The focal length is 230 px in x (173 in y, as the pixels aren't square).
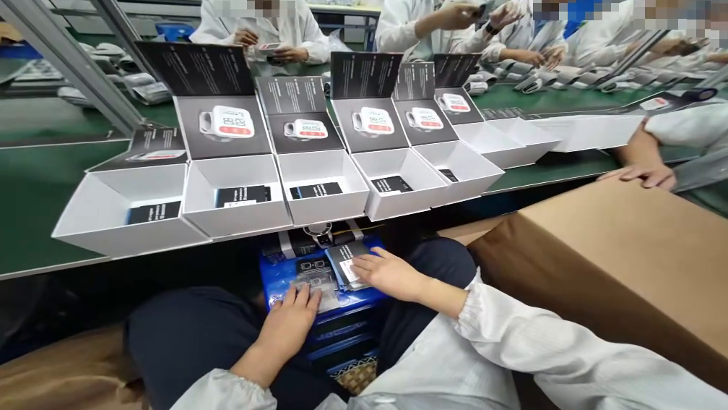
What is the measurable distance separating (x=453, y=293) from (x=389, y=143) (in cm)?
33.8

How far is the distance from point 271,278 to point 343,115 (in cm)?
44.8

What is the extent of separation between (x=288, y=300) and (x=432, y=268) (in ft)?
0.903

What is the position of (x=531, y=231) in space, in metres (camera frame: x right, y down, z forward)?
(0.276, 0.059, 0.377)

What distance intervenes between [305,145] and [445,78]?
1.246 feet

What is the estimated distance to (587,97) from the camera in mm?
1102

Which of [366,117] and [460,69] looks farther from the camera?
[460,69]

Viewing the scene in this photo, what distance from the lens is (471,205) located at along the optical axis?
69.1 centimetres

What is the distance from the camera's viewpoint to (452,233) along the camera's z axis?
0.621 metres

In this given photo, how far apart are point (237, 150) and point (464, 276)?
462 mm

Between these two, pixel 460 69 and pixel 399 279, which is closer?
pixel 399 279

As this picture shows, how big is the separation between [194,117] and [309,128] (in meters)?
0.169

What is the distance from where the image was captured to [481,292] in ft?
1.046

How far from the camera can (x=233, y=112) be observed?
0.339 metres

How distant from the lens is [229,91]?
13.13 inches

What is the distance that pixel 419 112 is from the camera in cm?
44.5

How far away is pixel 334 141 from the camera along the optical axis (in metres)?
0.394

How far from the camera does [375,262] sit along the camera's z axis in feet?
1.284

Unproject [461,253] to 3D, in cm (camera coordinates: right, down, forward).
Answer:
(19.3, 12.6, 45.0)

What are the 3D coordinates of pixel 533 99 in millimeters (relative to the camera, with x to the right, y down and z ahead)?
(765, -629, 1040)
